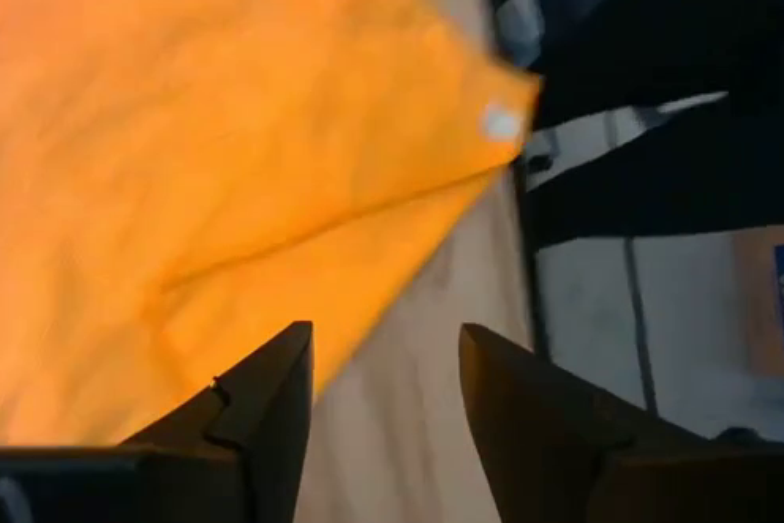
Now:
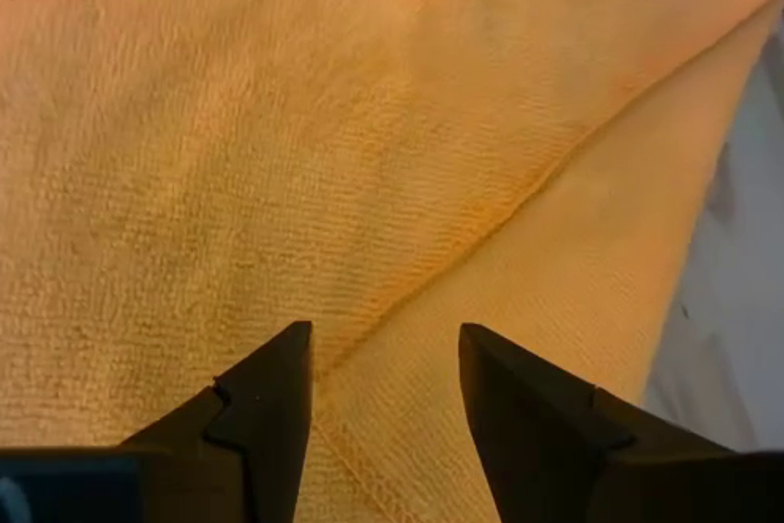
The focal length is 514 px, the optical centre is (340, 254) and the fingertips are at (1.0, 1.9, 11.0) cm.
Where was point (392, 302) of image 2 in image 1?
[212, 264]
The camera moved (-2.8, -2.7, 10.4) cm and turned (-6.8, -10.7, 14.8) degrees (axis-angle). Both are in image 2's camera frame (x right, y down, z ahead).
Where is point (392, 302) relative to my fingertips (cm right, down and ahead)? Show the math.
Match in image 1: (212, 264)
Lens distortion: small
Without the rotation = (212, 264) rotated by (6.8, 10.7, -14.8) degrees = (308, 223)
Disparity in x = 308 - 392 = -84 px
Pixels from centre = 308 - 340 = -32 px
Depth = (focal length × move right - pixels from centre × move ahead) / disparity = (514 × (-2.8) - (-32) × 10.4) / (-84) = (-1439.2 - (-332.8)) / (-84) = -1106.4 / (-84) = 13.2 cm
Right of the camera = (x - centre x) × depth / focal length = (392 - 340) × 13.2 / 514 = 1.3 cm
Down from the camera = (y - centre y) × depth / focal length = (302 - 254) × 13.2 / 514 = 1.2 cm
From the fingertips = (right, down, depth) - fingertips = (1.3, 1.2, 13.2) - (1.0, 1.9, 11.0) = (0.3, -0.7, 2.2) cm
Between the fingers? no
